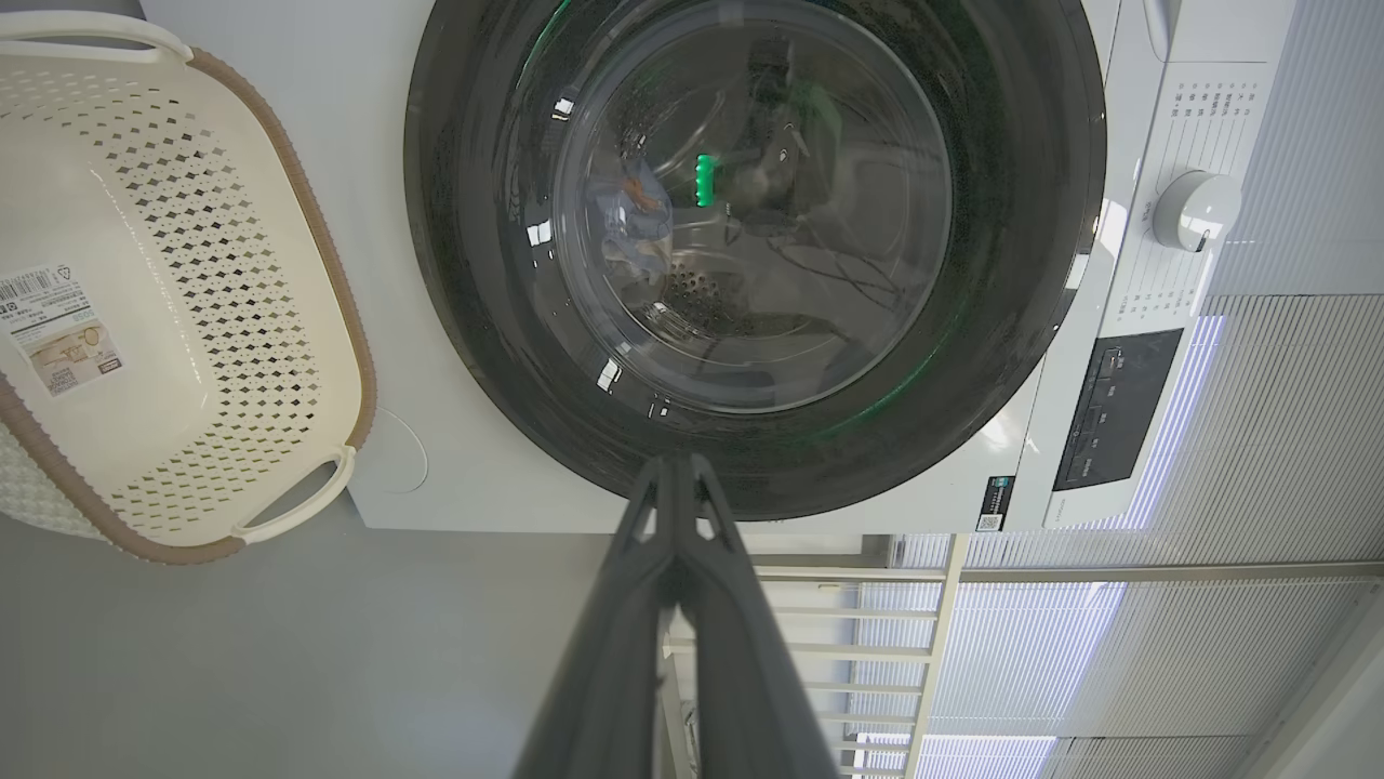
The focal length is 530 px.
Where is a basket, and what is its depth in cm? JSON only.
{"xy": [189, 380], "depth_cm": 40.7}
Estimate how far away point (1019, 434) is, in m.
0.431
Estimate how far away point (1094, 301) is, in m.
0.379
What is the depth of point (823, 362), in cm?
41.9
